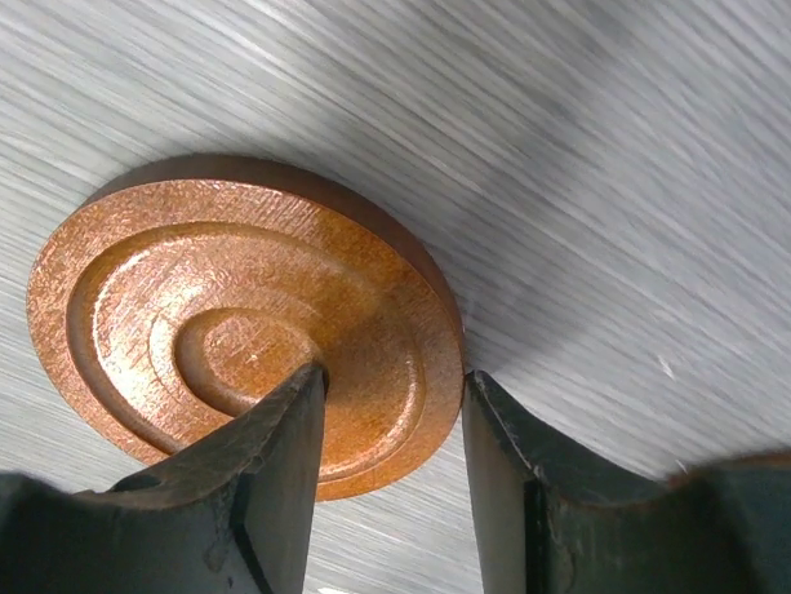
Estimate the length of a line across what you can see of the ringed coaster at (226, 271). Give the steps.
Real size ≈ 10.5 cm
Edges: (31, 274), (464, 366)
Size in pixels = sqrt((464 - 31)^2 + (366 - 274)^2) = 443 px
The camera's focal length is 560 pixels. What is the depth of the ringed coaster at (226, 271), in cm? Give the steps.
Depth = focal length * real size / size in pixels = 560 * 10.5 / 443 = 13.3 cm
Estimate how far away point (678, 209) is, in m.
0.119
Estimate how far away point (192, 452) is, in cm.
8.8
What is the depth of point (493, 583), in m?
0.096
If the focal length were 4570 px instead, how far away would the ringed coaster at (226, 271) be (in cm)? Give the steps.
Depth = focal length * real size / size in pixels = 4570 * 10.5 / 443 = 108.3 cm
